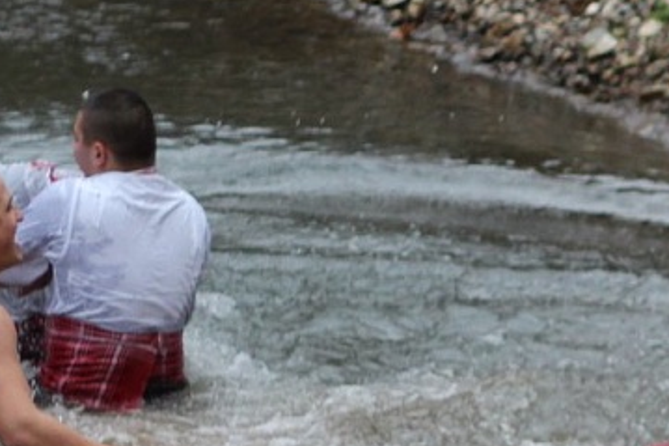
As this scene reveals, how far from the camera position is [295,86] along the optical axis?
80.1 ft

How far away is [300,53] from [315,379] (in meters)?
9.17

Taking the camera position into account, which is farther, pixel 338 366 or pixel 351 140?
pixel 351 140

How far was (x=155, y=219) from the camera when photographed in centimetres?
1516

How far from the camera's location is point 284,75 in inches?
976

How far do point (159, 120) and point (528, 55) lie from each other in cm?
291

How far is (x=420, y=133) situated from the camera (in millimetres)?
22923

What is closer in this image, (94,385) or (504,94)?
(94,385)

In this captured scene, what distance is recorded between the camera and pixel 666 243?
19746 mm

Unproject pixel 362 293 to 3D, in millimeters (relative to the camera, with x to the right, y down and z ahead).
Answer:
(130, 329, 18298)

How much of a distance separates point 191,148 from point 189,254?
6.79 meters

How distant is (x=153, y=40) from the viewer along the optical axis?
26021mm

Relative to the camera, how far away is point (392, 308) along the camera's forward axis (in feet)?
59.1

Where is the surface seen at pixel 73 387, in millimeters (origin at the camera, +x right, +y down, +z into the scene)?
(-1014, 637, 15328)

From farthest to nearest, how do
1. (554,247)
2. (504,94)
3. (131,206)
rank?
(504,94), (554,247), (131,206)

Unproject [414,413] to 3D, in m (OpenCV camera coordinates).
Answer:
(0.32, 0.77, 15.87)

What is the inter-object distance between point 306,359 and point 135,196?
7.20ft

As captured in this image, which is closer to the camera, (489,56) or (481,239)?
(481,239)

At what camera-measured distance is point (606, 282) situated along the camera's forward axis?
61.0 feet

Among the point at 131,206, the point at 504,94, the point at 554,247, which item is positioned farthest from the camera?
the point at 504,94

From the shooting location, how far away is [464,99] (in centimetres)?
2406

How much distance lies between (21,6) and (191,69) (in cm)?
272

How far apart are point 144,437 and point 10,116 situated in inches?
321
